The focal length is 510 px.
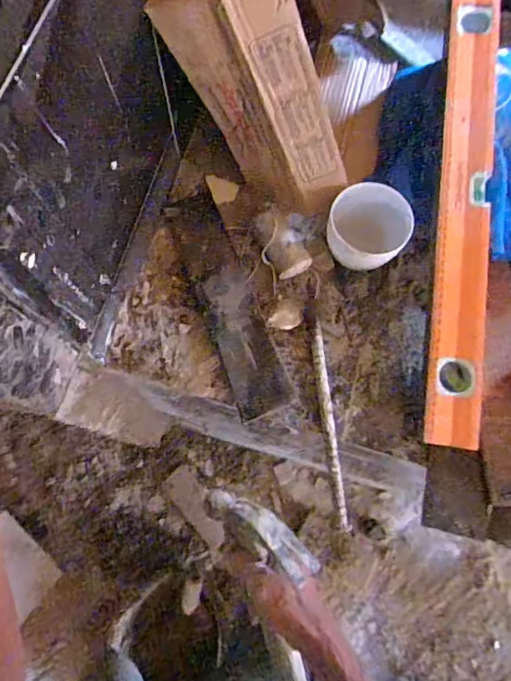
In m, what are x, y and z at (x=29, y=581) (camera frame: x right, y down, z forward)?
(-0.535, 0.554, 1.230)

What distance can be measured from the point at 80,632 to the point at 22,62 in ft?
4.37

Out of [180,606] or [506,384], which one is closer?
[506,384]

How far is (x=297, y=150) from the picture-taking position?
546 mm

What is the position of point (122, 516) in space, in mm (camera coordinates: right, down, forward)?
(-337, 427, 1304)

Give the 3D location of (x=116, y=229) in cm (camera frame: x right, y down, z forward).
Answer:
(-15.0, -12.1, 52.2)

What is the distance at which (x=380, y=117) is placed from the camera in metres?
0.69

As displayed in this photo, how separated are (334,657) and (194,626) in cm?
75.6

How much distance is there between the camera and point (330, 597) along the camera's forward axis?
1.30 m

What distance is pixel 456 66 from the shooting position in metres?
0.61

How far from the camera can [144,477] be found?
52.25 inches

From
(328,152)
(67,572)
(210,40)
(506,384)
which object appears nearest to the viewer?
(210,40)

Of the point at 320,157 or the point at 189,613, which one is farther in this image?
the point at 189,613

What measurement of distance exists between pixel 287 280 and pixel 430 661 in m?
1.09

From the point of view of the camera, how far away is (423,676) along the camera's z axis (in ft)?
4.24

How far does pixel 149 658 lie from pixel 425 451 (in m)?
0.86

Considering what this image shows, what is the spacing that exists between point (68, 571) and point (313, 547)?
0.59 metres

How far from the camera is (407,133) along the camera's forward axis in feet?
2.15

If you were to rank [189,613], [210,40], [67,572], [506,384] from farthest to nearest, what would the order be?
[67,572] → [189,613] → [506,384] → [210,40]

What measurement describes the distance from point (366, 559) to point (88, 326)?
1041 mm

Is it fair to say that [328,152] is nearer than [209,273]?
Yes

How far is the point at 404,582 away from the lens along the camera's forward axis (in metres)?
1.35

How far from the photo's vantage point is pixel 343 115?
0.72 metres
